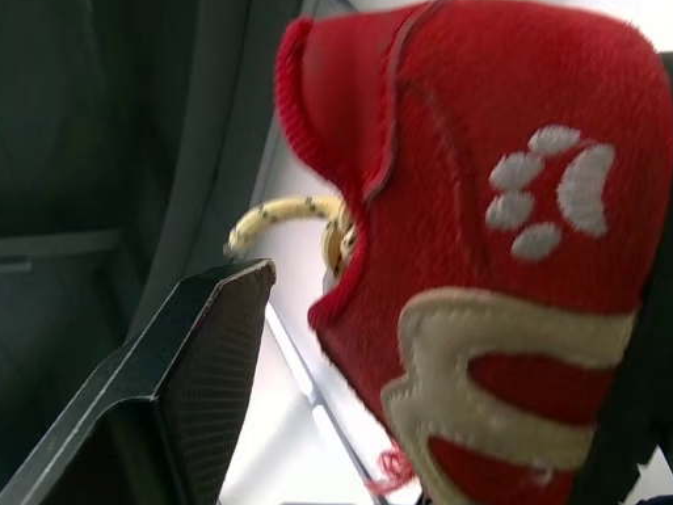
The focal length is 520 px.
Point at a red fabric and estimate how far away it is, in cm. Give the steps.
Location: (404, 102)
Endpoints: (354, 218), (671, 170)
Size in the image = sqrt((671 - 354)^2 + (218 - 170)^2) = 321 px
Real size ≈ 4.6 cm
Distance = focal length * real size / size in the image = 520 * 4.6 / 321 = 7.5 cm
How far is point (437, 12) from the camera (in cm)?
7.8
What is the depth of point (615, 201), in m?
0.070
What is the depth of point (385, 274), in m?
0.083
